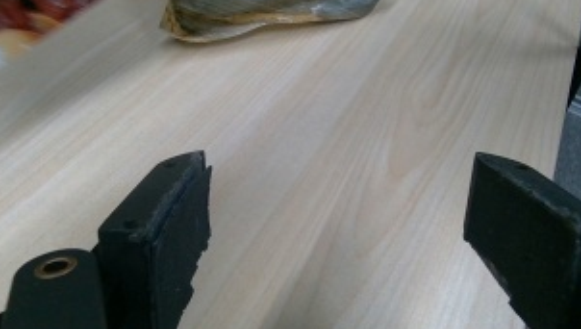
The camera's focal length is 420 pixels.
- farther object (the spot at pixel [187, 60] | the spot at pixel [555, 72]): the spot at pixel [555, 72]
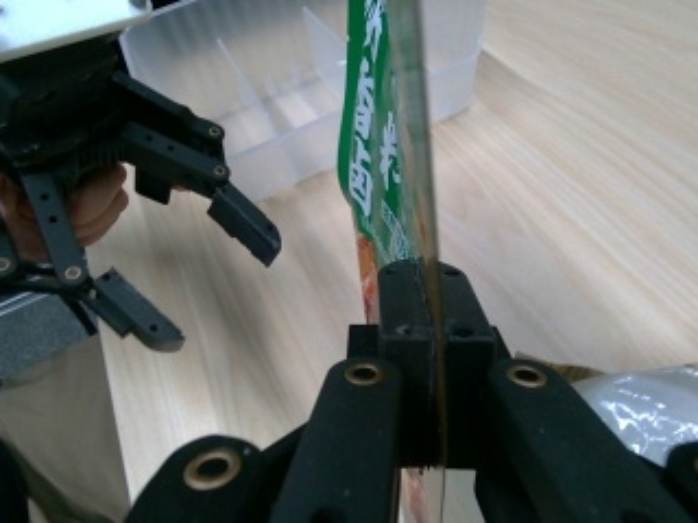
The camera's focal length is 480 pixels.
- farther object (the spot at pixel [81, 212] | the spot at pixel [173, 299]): the spot at pixel [173, 299]
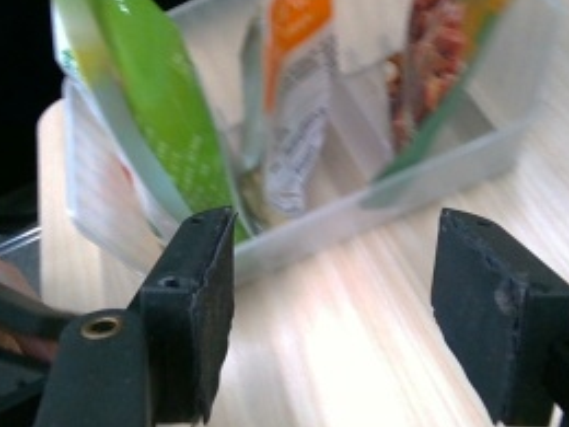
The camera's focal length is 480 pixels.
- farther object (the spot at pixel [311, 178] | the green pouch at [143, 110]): the spot at pixel [311, 178]
